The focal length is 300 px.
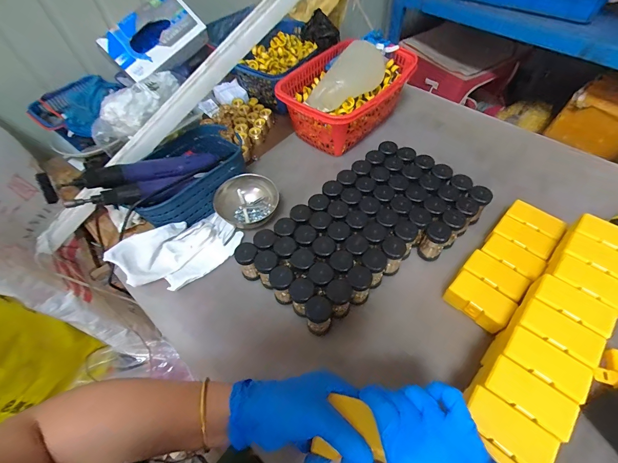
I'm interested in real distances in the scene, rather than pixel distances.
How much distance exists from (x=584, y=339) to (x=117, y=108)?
85.3 cm

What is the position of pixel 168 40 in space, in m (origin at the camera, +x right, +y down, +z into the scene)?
(-0.337, -0.458, 0.725)

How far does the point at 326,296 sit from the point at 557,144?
0.648 metres

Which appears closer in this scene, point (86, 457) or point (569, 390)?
point (86, 457)

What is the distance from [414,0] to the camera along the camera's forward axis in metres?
1.219

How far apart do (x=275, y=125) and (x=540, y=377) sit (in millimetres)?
666

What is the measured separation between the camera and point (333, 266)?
43.4 cm

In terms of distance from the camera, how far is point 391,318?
1.481ft

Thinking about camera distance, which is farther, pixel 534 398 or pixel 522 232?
pixel 522 232

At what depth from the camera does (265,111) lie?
0.710 meters

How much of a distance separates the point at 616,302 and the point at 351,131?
0.467 metres

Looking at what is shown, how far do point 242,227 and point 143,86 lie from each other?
390 millimetres

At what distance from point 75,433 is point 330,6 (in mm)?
1110

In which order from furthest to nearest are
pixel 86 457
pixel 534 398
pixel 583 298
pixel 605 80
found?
1. pixel 605 80
2. pixel 583 298
3. pixel 534 398
4. pixel 86 457

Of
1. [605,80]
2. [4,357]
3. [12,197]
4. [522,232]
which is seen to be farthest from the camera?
[605,80]

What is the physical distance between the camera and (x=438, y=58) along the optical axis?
1.329 meters

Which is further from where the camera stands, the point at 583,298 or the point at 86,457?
the point at 583,298

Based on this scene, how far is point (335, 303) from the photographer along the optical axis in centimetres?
40.5

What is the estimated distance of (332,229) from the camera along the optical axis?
46.6 centimetres

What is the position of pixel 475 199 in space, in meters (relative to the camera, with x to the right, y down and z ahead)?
(0.264, -0.051, 0.479)

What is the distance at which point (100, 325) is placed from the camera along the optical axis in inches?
27.57

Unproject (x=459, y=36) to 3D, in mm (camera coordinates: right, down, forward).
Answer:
(640, -830, 1286)

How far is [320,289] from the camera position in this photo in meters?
0.410
